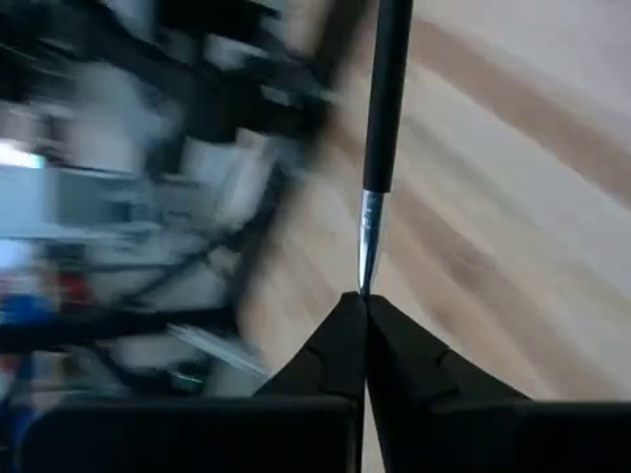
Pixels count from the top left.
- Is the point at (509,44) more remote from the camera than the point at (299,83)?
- No.
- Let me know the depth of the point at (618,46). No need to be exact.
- 27 centimetres.
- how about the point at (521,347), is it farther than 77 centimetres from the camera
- No.
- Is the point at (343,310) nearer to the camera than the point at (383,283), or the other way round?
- The point at (343,310).
